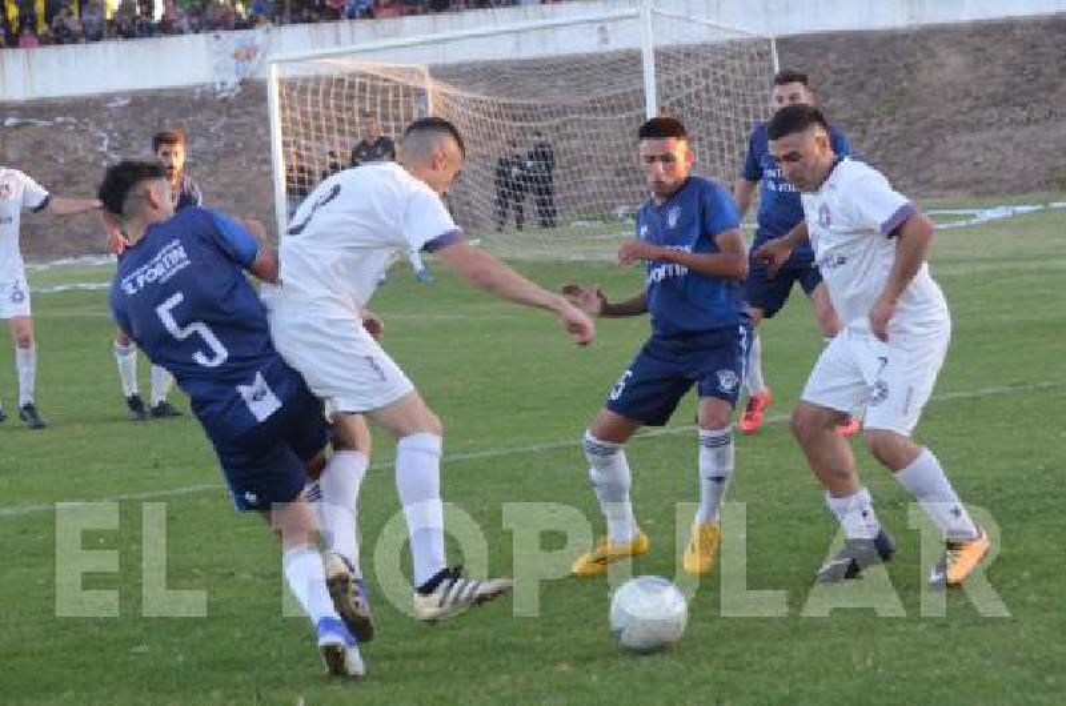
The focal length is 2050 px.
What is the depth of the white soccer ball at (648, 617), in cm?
750.0
